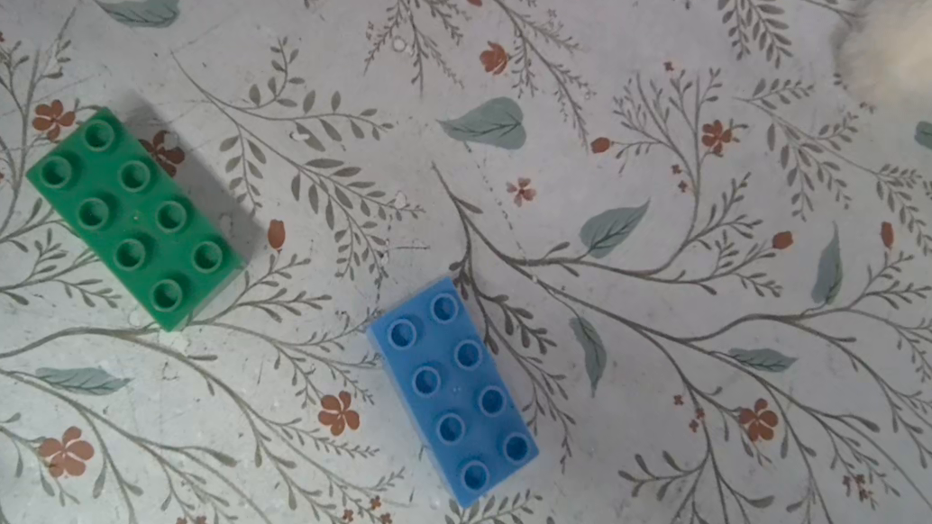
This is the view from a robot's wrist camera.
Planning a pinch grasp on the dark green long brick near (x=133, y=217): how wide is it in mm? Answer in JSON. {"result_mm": 31}
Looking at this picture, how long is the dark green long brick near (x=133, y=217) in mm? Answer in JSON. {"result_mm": 64}
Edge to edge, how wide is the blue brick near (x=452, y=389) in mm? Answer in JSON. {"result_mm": 32}
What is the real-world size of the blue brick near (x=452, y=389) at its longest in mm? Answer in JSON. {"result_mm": 64}
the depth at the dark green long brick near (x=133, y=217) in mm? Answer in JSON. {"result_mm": 190}
